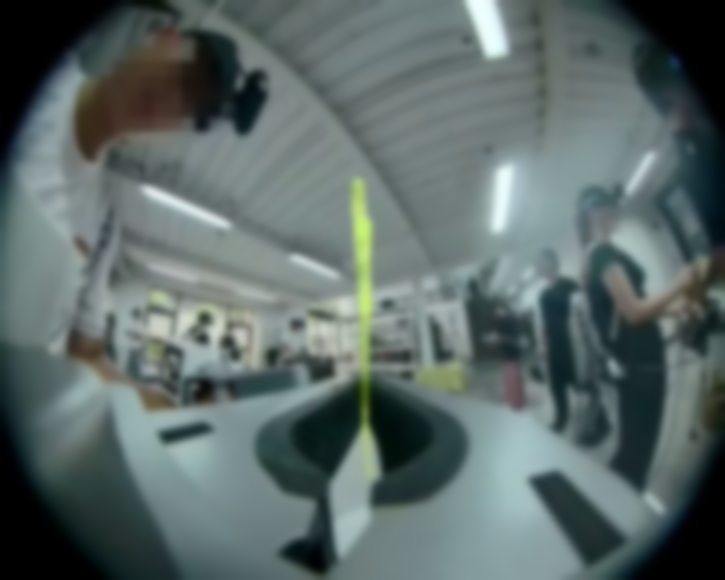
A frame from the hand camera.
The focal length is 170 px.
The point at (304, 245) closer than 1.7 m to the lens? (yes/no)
No.
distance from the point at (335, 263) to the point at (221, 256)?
2.55 m.
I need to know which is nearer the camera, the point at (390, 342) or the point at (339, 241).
The point at (339, 241).
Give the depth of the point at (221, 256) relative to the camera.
3.02 m.
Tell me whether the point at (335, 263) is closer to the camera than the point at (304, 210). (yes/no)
No.
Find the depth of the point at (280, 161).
1.52 m.
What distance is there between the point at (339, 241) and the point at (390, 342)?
2.46 m.
